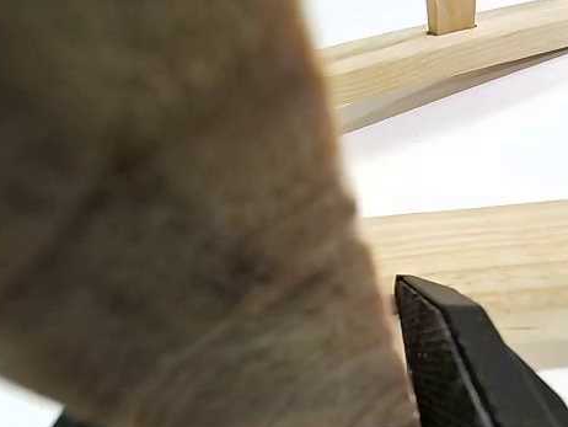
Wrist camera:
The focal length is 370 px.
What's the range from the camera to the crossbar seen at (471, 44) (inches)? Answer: 9.5
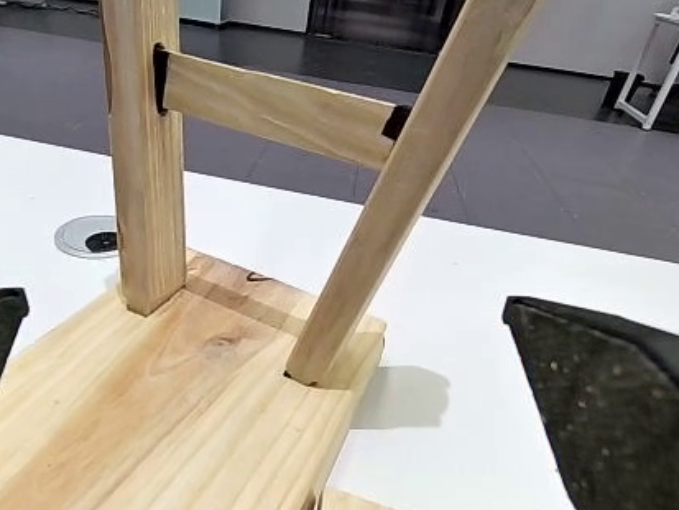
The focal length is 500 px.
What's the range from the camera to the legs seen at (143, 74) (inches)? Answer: 8.4
